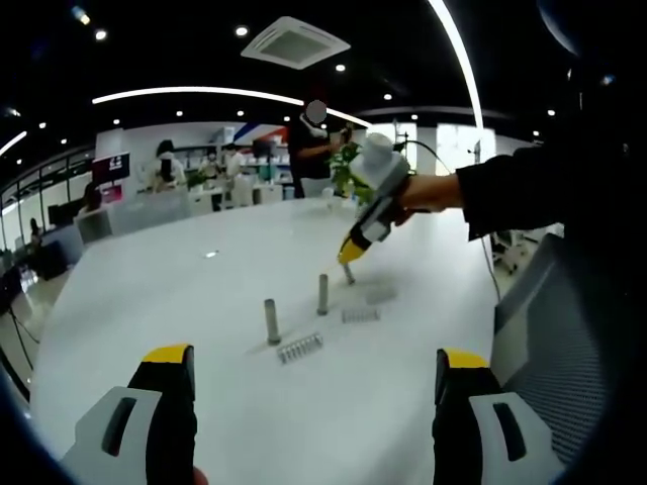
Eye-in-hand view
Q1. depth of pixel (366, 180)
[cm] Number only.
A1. 27.6

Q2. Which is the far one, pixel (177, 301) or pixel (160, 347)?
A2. pixel (177, 301)

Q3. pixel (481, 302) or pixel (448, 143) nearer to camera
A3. pixel (481, 302)

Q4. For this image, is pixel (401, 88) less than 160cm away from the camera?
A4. no

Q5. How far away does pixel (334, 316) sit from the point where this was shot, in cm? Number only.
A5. 28.4

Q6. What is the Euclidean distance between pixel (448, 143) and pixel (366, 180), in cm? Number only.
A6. 496.8

